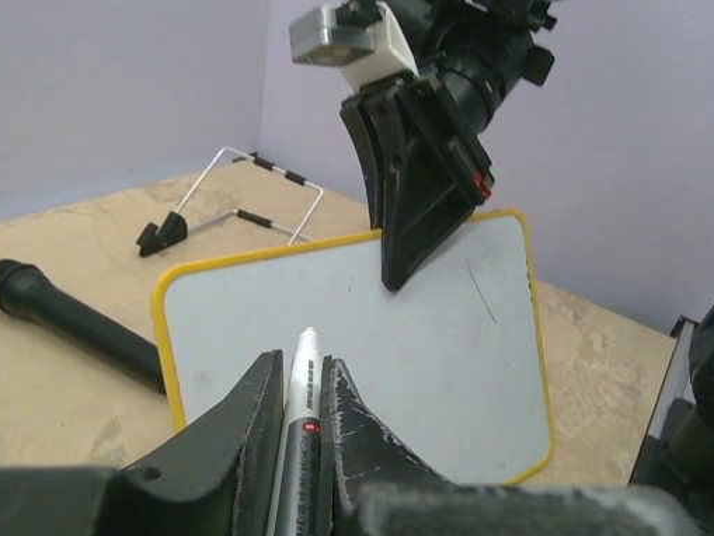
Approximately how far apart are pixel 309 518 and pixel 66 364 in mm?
429

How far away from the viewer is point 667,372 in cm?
60.1

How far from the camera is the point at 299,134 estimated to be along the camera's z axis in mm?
951

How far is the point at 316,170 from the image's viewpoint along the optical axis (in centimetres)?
94.8

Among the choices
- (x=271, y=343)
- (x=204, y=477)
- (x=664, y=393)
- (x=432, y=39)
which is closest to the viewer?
(x=204, y=477)

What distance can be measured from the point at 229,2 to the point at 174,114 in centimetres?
18.8

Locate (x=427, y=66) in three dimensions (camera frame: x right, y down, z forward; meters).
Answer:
(0.048, -0.138, 0.380)

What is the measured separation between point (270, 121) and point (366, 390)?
74.6 cm

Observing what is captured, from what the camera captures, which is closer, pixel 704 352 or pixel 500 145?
pixel 704 352

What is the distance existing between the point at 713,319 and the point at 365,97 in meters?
0.309

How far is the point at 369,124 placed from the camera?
1.164 feet

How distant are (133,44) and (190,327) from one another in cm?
59.4

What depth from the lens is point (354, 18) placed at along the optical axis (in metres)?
0.319

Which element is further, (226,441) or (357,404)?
(357,404)

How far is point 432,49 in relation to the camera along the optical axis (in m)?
0.388

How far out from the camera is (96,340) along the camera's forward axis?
44.6 centimetres

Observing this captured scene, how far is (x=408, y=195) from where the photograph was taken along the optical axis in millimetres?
350

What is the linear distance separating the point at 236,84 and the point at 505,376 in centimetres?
69.7

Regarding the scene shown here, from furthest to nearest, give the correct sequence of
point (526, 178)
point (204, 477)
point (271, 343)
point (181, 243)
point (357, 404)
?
point (526, 178) > point (181, 243) > point (271, 343) > point (357, 404) > point (204, 477)

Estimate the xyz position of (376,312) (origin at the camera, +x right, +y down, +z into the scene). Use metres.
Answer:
(0.012, 0.028, 0.350)

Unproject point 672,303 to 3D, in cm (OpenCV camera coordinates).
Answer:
(39.8, 4.5, 70.1)

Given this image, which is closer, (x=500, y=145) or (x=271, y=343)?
(x=271, y=343)

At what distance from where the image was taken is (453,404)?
1.253ft
